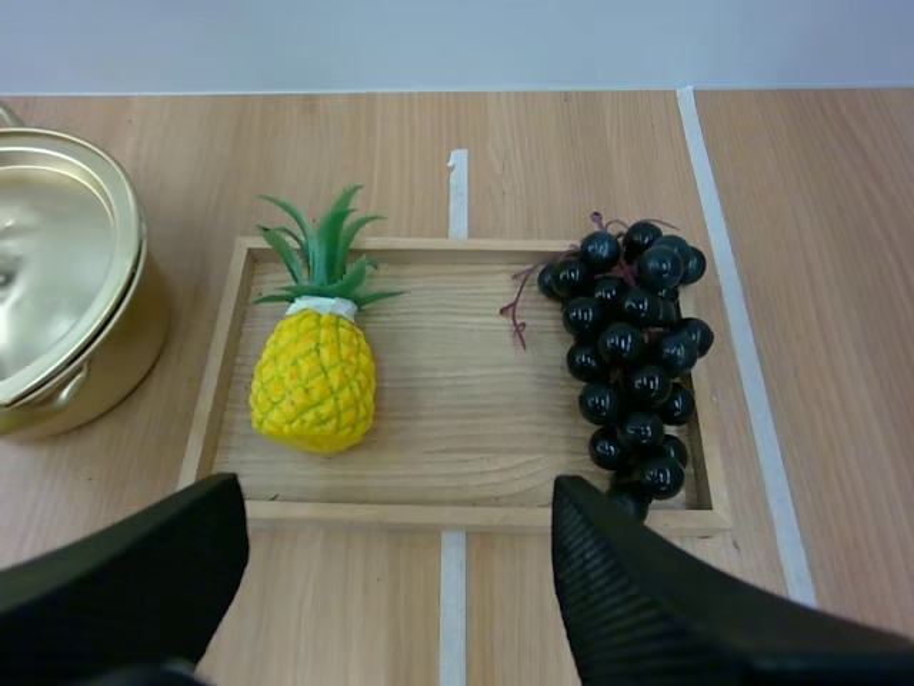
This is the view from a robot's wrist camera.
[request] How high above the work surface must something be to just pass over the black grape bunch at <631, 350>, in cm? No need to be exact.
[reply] 7 centimetres
